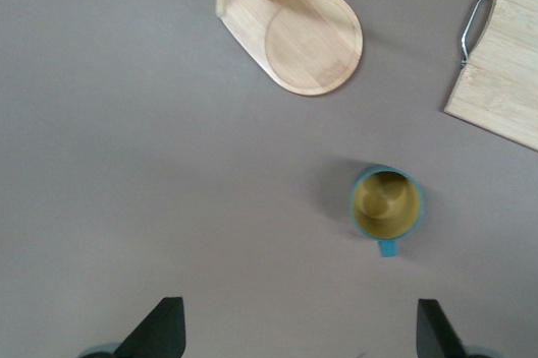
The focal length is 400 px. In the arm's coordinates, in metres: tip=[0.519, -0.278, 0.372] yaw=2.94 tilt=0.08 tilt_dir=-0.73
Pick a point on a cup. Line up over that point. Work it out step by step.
Cup: pixel (386, 202)
Going straight down, the gripper lands at: (336, 203)
Gap right in the image ≈ 0.067 m
Gap up in the image ≈ 0.000 m
Image right, in the arm's axes = (cos(yaw), sin(yaw)) = (cos(2.94), sin(2.94)) = (-0.980, 0.200)
Image up, in the arm's axes = (-sin(yaw), cos(yaw)) = (-0.200, -0.980)
Move = gap right × image right + gap up × image up = 0.067 × (-0.980, 0.200) + 0.000 × (-0.200, -0.980) = (-0.066, 0.013) m
Goal = tip + move = (0.519, -0.278) + (-0.066, 0.013) = (0.453, -0.265) m
Length of the move = √((-0.066)² + 0.013²) = 0.067 m
Lined up already (within 0.02 m)? 0.067 ≥ 0.02, so no
